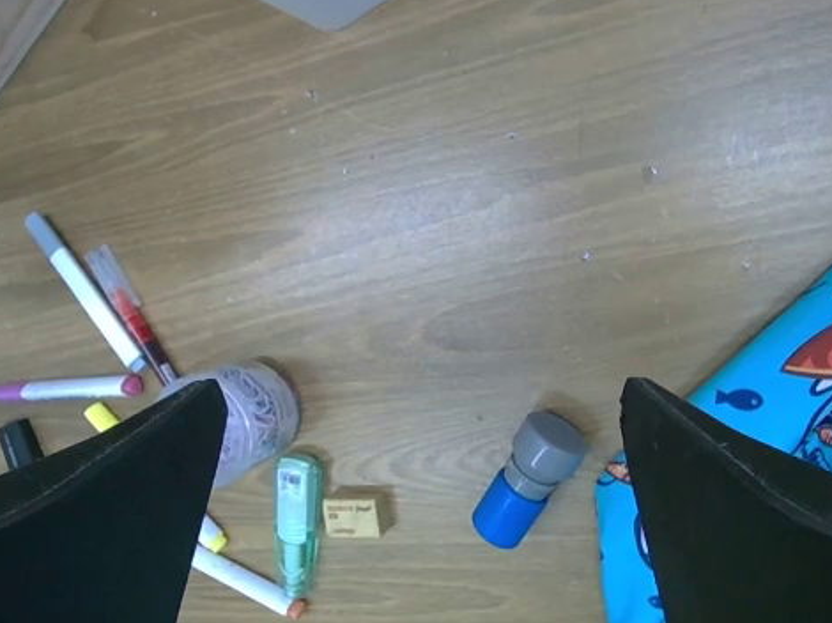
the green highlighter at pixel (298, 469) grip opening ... 24 mm
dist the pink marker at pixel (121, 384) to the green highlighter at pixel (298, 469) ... 129 mm
